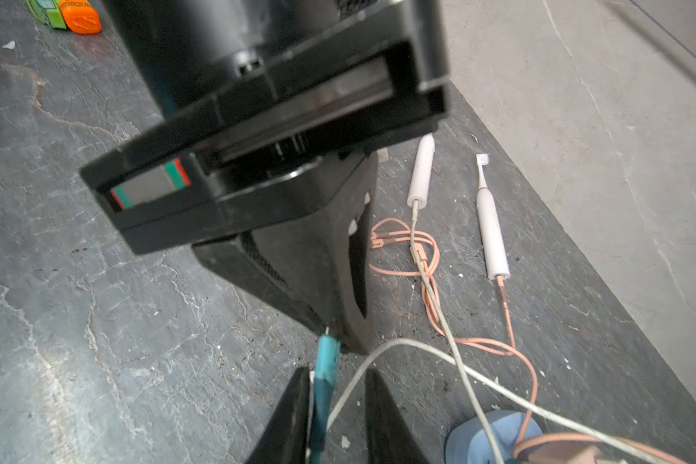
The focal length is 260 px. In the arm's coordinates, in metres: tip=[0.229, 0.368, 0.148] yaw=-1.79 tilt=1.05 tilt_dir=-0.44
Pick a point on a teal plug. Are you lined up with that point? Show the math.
Teal plug: pixel (326, 361)
Spot straight below the gripper: (278, 391)
Gap right in the image ≈ -0.010 m, after correcting for the viewing angle (in raw pixels, the point is right of the landing spot)
Gap up in the image ≈ 0.004 m
Image right, in the arm's axes = (cos(yaw), sin(yaw)) = (cos(-1.79), sin(-1.79)) = (-0.217, -0.976)
Image up, in the arm's axes = (-sin(yaw), cos(yaw)) = (0.976, -0.217)
Move = gap right × image right + gap up × image up = -0.010 × (-0.217, -0.976) + 0.004 × (0.976, -0.217) = (0.006, 0.009) m
New position = tip + move = (0.229, 0.368) + (0.006, 0.009) = (0.235, 0.377) m
Length of the move = √(0.006² + 0.009²) = 0.011 m
Lined up (within 0.02 m)? 0.011 < 0.02, so yes
